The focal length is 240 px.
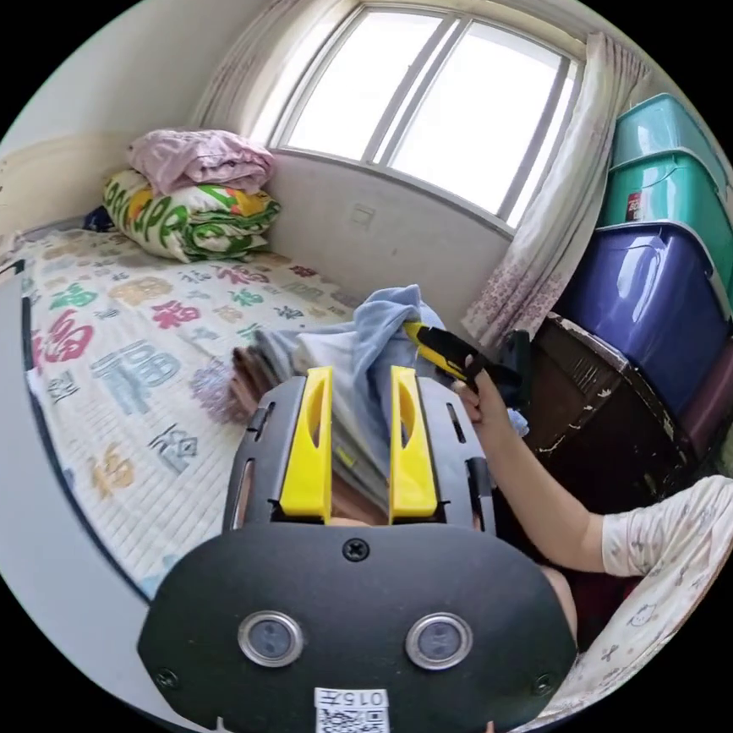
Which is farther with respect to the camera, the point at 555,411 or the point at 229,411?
the point at 555,411

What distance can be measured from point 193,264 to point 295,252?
780 millimetres

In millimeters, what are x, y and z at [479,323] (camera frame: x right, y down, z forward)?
(641, -242, 1244)

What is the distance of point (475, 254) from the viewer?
134.5 centimetres

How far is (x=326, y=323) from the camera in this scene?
1160 mm

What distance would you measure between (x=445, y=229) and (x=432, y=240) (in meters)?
0.113

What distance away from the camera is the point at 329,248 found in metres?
1.584

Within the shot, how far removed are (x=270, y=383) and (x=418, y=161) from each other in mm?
2002

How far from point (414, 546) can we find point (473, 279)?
1647 millimetres

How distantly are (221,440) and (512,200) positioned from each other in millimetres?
2188

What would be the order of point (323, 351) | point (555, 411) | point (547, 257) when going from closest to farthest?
1. point (323, 351)
2. point (555, 411)
3. point (547, 257)

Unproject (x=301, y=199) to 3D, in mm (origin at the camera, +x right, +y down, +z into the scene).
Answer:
(-479, -1243, 1466)

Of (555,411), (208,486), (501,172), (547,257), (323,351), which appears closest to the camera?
(208,486)

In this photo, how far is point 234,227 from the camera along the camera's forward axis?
1.253 meters

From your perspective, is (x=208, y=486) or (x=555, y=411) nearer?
(x=208, y=486)

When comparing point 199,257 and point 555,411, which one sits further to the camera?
point 199,257

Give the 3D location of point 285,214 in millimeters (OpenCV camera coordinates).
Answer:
(-620, -1168, 1540)

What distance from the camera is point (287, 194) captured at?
1.464 meters

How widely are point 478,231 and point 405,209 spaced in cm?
49.5

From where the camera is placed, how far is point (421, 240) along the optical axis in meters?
1.411

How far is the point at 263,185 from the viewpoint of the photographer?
4.772ft

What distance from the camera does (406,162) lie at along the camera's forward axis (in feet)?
4.790

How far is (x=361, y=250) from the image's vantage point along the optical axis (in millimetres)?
1537
